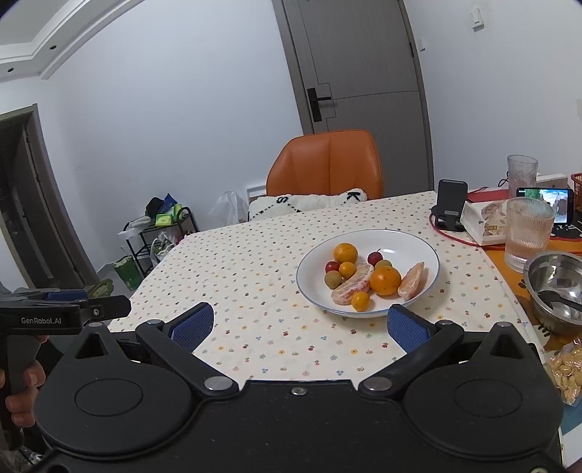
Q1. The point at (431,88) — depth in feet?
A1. 4.6 feet

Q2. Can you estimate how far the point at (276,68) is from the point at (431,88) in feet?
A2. 3.4 feet

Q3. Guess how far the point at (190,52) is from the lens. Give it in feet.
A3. 4.9 feet

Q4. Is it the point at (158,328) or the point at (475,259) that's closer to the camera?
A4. The point at (158,328)

